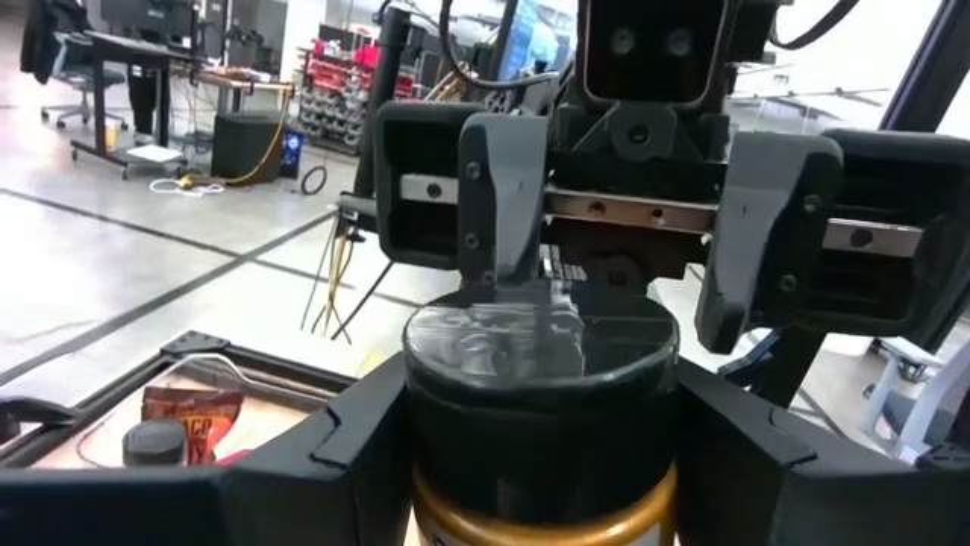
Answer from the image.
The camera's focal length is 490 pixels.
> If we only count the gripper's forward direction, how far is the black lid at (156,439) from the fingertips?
approximately 22.7 cm
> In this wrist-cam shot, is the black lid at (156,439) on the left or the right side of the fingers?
left
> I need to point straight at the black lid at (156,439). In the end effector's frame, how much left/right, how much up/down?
left: 28.0 cm / down: 20.1 cm
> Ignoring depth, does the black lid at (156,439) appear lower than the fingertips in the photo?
yes
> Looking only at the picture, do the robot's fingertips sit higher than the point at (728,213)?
no
